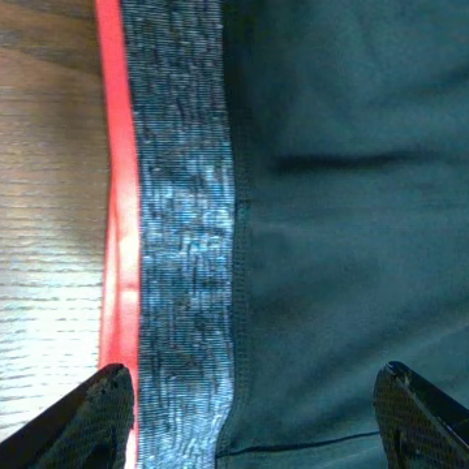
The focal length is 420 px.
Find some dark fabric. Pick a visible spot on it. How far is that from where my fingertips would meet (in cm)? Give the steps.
Where the fingertips would meet: pixel (252, 384), depth ≈ 9.5 cm
Dark fabric: pixel (172, 28), depth ≈ 16.4 cm
Ahead = object depth − fingertip depth = 16.4 − 9.5 = 6.9 cm
Right of the fingertips ≈ -3.2 cm
Down from the fingertips ≈ -11.4 cm
Total distance = √(ahead² + right² + down²) = √(6.9² + (-3.2)² + (-11.4)²) = 13.7 cm
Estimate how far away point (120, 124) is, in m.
0.159
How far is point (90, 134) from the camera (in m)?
0.160
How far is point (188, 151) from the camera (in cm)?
17.1
